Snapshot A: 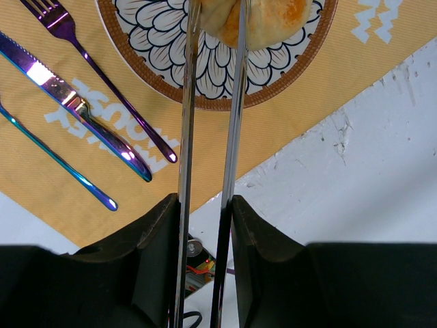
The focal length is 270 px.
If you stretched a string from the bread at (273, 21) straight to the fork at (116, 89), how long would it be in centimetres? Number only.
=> 15.7
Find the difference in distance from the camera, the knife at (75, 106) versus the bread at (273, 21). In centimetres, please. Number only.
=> 5.9
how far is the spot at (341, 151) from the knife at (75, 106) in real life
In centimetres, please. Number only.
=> 32.0
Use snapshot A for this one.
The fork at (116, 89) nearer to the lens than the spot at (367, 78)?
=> yep
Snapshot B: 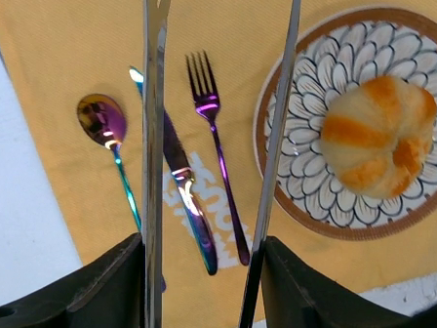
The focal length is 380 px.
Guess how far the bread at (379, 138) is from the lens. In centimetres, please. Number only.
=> 31.7
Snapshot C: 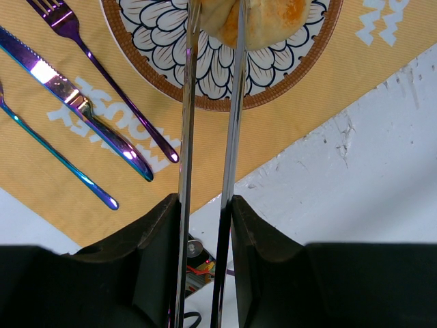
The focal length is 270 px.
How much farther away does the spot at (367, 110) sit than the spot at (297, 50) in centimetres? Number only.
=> 7.1
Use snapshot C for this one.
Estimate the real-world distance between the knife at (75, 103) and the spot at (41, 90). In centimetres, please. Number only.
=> 3.1
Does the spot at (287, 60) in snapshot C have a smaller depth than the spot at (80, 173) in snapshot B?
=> yep
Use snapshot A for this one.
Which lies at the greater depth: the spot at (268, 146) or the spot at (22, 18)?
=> spot at (268, 146)
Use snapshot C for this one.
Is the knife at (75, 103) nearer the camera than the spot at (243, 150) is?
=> yep
